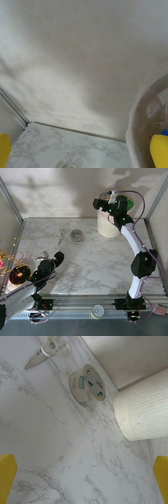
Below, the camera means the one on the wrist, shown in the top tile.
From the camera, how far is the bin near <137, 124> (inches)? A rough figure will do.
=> 7
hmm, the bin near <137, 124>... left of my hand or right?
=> right
